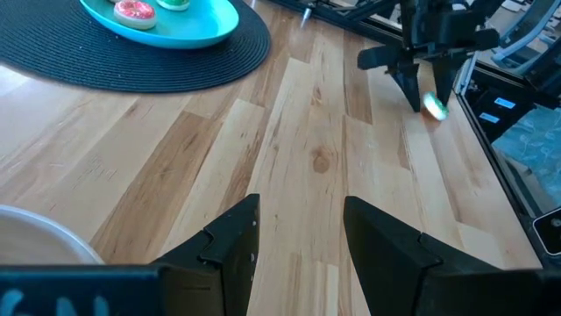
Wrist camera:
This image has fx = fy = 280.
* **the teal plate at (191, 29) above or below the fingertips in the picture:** above
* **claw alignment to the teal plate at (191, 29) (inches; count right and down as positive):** (-6, -4)
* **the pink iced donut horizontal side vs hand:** left
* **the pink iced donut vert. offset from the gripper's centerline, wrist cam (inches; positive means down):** -4
